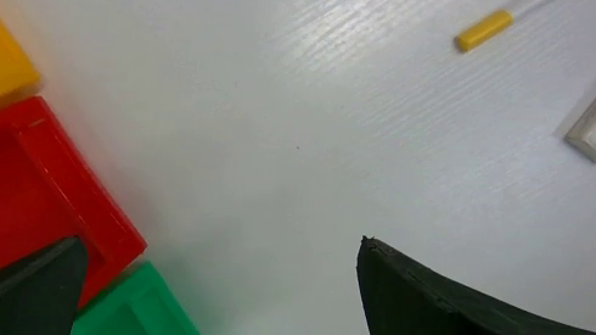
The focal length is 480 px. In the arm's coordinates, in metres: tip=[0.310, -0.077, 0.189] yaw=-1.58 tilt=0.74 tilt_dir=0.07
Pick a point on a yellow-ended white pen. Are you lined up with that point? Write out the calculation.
Yellow-ended white pen: pixel (492, 27)
Going straight down, the gripper lands at: (245, 181)
Error right in the picture ≈ 0.154 m
Error up in the picture ≈ 0.098 m
Picture right, in the arm's axes = (cos(yaw), sin(yaw)) = (cos(-1.58), sin(-1.58)) = (-0.009, -1.000)
Picture up, in the arm's axes = (-sin(yaw), cos(yaw)) = (1.000, -0.009)
Move = error right × picture right + error up × picture up = 0.154 × (-0.009, -1.000) + 0.098 × (1.000, -0.009) = (0.097, -0.155) m
New position = tip + move = (0.310, -0.077) + (0.097, -0.155) = (0.407, -0.232) m
Distance to move = √(0.097² + (-0.155)²) = 0.183 m
Lined up (within 0.02 m)? 0.183 ≥ 0.02, so no
